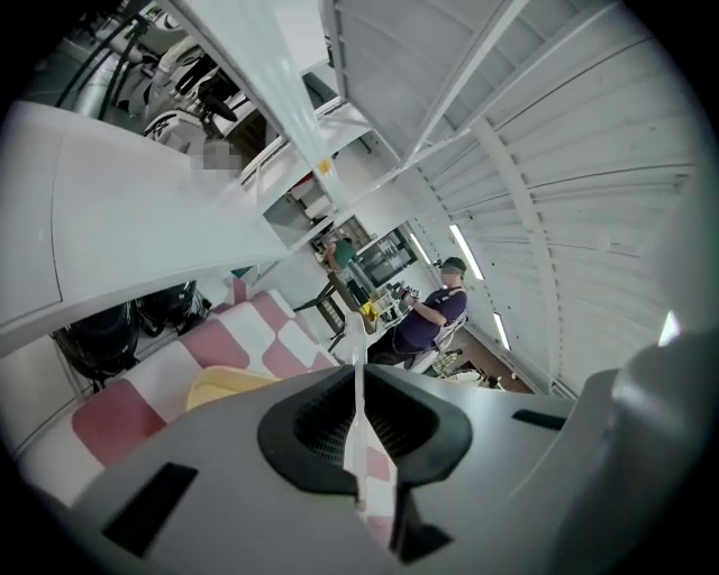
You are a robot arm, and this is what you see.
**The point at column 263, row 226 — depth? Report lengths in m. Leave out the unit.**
0.83

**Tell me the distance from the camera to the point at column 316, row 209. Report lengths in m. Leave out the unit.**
4.03

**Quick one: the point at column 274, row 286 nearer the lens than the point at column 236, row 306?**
no

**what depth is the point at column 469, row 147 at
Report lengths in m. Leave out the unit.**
1.62

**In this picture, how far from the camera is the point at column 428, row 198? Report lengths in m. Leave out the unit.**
3.45

